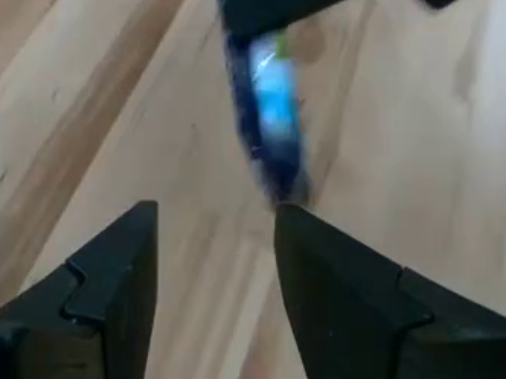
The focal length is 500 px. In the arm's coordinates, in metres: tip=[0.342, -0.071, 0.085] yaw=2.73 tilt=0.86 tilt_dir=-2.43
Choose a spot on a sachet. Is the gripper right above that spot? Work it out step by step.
Sachet: pixel (267, 125)
Spot straight below the gripper: (108, 276)
Offset right in the image ≈ 0.016 m
Offset up in the image ≈ 0.030 m
Image right, in the arm's axes = (cos(yaw), sin(yaw)) = (cos(2.73), sin(2.73)) = (-0.916, 0.400)
Image up, in the arm's axes = (-sin(yaw), cos(yaw)) = (-0.400, -0.916)
Move = offset right * image right + offset up * image up = 0.016 * (-0.916, 0.400) + 0.030 * (-0.400, -0.916) = (-0.027, -0.021) m
Goal = tip + move = (0.342, -0.071) + (-0.027, -0.021) = (0.315, -0.092) m
Distance to move = sqrt((-0.027)^2 + (-0.021)^2) = 0.034 m
Lined up (within 0.02 m)? 0.034 >= 0.02, so no
